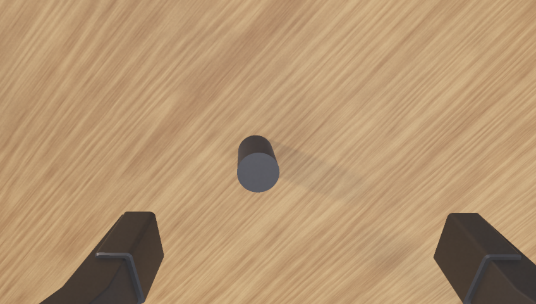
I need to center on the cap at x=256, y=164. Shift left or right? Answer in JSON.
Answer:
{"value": "left"}
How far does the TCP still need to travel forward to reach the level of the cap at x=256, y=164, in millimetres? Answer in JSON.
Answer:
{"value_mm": 33}
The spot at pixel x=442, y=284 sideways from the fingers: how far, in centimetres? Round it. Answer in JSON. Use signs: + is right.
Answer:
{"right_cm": 10}
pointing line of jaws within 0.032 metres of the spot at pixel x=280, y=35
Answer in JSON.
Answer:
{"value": false}
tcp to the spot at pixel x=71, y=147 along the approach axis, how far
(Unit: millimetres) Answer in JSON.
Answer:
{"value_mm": 55}
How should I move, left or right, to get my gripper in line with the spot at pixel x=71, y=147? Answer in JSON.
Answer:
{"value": "left"}
